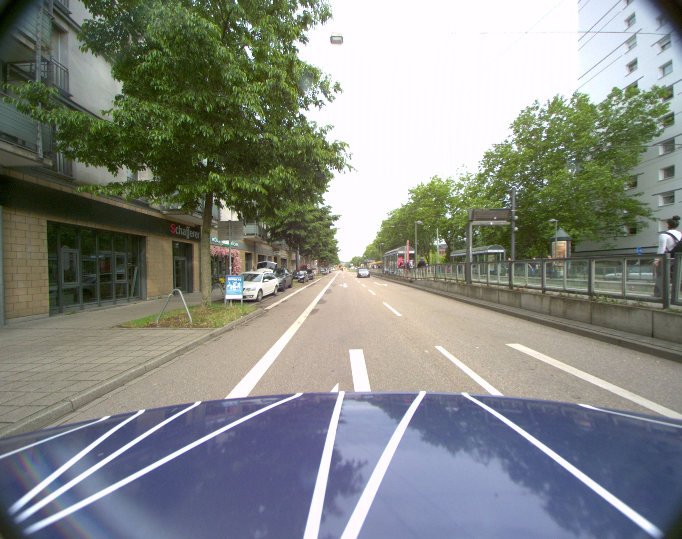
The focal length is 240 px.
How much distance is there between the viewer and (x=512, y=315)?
6.94 m

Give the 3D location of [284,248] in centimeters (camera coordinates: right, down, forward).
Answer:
(-775, -320, 3198)

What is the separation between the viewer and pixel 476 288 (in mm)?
9594

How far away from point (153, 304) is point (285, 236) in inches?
532

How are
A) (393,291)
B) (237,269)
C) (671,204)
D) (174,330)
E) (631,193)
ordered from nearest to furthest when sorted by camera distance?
(174,330) < (393,291) < (237,269) < (671,204) < (631,193)

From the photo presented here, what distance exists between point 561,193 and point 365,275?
2383 centimetres

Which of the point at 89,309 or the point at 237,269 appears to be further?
the point at 237,269

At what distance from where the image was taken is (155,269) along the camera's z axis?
37.6 feet

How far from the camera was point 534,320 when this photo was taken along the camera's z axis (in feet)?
20.7

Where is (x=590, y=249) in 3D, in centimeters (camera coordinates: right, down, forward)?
(3455, -308, 3333)

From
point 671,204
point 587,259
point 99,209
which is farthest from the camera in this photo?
point 587,259

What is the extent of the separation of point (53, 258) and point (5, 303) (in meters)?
1.95

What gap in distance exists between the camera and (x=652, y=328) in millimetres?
4079

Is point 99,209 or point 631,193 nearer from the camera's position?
point 99,209

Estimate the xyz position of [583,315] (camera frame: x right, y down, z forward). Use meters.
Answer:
(5.26, 0.95, 5.22)

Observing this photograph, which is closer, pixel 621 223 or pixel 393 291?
pixel 393 291

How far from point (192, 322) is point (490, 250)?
85.4ft

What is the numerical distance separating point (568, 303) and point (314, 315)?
7218 mm

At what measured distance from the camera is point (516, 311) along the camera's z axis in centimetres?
726

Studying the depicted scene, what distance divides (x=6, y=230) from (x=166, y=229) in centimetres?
552

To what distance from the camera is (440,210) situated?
4088 cm

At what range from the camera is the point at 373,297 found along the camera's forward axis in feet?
42.4

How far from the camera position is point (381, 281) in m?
26.4
